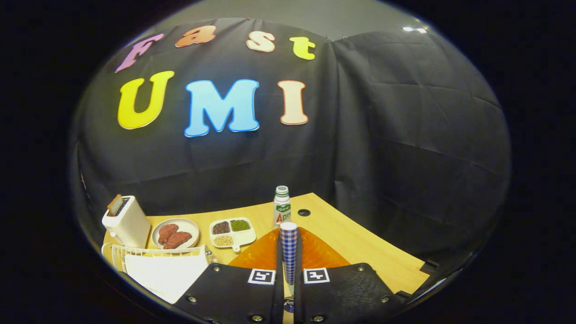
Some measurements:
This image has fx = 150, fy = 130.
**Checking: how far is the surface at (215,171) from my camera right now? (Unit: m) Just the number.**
0.657

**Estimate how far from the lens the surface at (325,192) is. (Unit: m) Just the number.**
1.018

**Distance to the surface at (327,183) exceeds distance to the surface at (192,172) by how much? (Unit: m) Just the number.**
0.416

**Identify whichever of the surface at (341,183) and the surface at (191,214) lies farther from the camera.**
surface at (341,183)

